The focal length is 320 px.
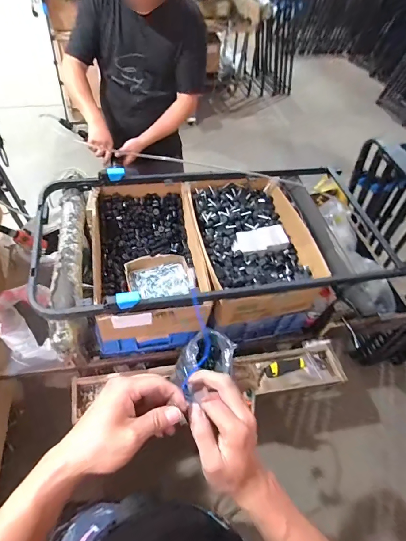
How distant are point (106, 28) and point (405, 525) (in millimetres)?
2271

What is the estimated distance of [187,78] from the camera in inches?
43.25

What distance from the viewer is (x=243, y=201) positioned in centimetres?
116.1

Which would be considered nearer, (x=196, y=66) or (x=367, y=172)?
(x=196, y=66)

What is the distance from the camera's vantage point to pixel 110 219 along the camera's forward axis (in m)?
1.074

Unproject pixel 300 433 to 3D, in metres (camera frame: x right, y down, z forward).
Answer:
(0.447, 0.757, 1.558)

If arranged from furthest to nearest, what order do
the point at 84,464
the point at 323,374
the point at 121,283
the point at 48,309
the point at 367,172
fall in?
the point at 367,172 > the point at 323,374 > the point at 121,283 > the point at 48,309 > the point at 84,464

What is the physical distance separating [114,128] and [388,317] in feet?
4.210

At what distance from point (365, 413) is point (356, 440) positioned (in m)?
0.148

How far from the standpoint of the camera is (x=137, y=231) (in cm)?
109.8

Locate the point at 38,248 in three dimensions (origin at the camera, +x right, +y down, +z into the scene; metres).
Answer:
(-0.443, -0.060, 0.813)

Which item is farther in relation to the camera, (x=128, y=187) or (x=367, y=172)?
(x=367, y=172)

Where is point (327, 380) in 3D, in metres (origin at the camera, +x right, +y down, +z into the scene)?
(0.425, 0.376, 1.148)

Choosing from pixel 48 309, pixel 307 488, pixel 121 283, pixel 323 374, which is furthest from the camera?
pixel 307 488

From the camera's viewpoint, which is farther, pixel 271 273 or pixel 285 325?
pixel 285 325

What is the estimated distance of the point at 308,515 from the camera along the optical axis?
142.1 cm

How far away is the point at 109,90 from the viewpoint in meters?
1.101

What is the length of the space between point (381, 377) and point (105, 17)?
2125 mm

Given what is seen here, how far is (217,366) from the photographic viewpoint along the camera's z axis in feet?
3.091

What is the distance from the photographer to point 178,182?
1.127 meters

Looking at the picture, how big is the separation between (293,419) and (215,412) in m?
1.355

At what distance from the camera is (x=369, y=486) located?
1.735 metres

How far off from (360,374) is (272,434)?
0.646m
